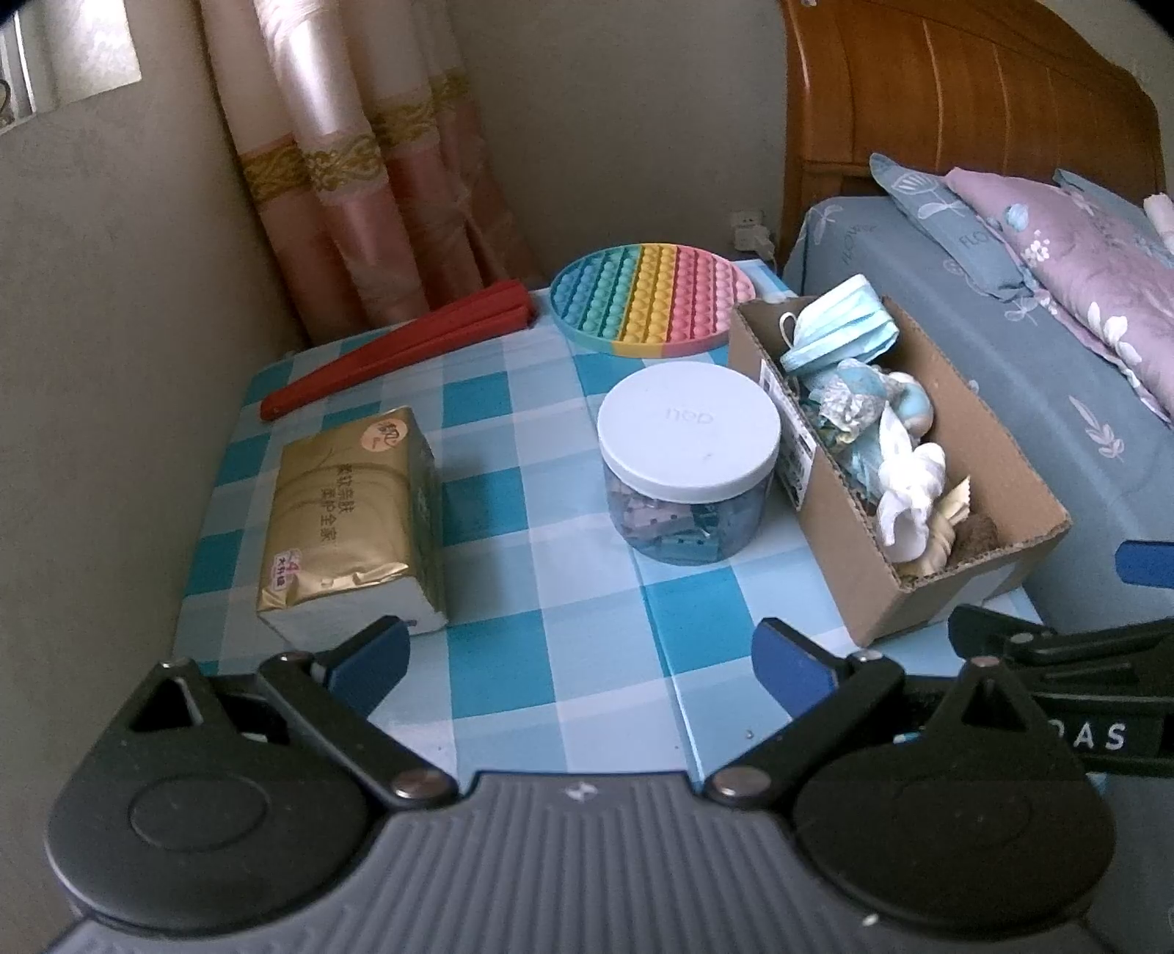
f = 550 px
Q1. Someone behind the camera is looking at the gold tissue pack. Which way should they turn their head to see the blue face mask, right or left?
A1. right

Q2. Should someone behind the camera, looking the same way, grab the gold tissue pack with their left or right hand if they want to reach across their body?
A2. right

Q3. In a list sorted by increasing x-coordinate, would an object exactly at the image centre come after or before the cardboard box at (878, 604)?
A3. before

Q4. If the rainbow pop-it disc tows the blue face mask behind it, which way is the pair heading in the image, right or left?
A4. left

